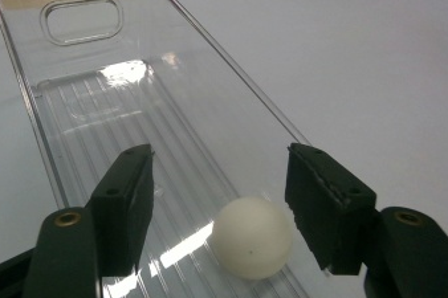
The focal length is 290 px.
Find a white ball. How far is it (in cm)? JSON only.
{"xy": [251, 232], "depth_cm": 13.4}
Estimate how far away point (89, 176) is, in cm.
18.1
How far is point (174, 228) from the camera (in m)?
0.169
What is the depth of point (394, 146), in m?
0.233
